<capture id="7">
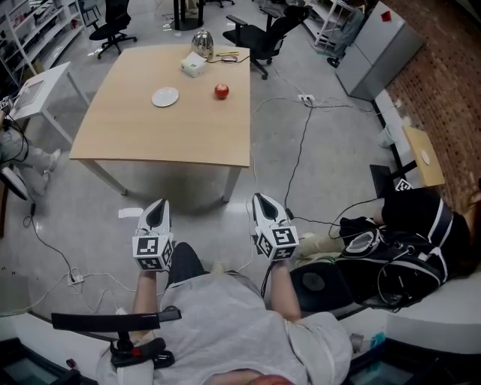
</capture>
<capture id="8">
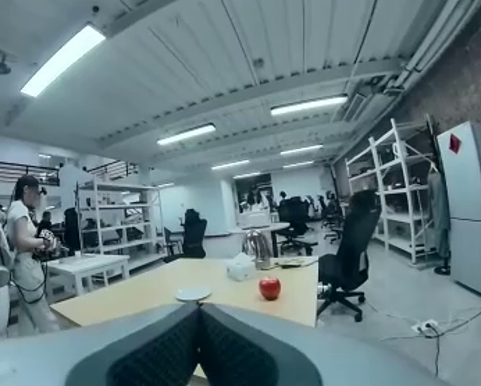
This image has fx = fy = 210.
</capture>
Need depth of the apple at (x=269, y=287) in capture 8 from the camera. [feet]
Somewhere near 2.3 feet.
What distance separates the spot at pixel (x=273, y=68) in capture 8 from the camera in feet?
8.8 feet.
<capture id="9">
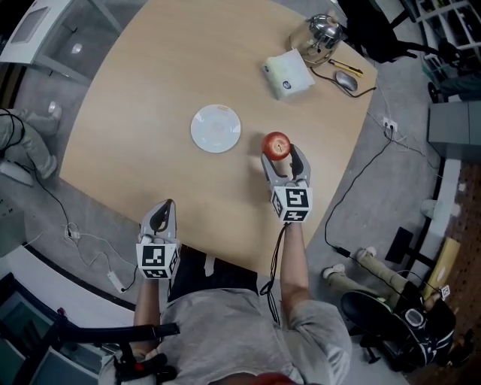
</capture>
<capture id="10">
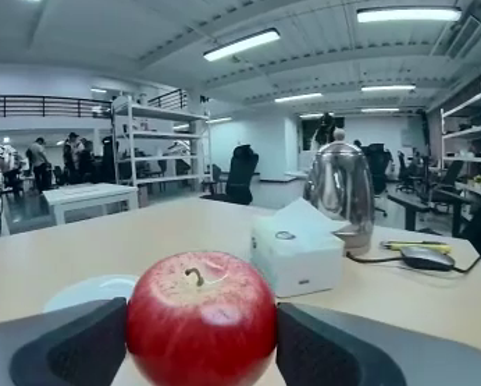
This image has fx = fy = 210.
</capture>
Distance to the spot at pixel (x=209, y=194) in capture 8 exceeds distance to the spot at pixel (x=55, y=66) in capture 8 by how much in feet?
Looks like 14.1 feet.
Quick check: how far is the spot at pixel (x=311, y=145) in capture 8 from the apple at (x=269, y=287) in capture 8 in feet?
The distance is about 17.5 feet.
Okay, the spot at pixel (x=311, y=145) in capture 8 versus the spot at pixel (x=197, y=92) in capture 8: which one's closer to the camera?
The spot at pixel (x=197, y=92) in capture 8 is nearer the lens.
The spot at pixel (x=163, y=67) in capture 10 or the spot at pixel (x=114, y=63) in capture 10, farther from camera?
The farther one is the spot at pixel (x=163, y=67) in capture 10.
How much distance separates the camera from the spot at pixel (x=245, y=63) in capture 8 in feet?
Maybe 8.2 feet.
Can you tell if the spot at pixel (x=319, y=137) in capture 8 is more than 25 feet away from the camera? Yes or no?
No.
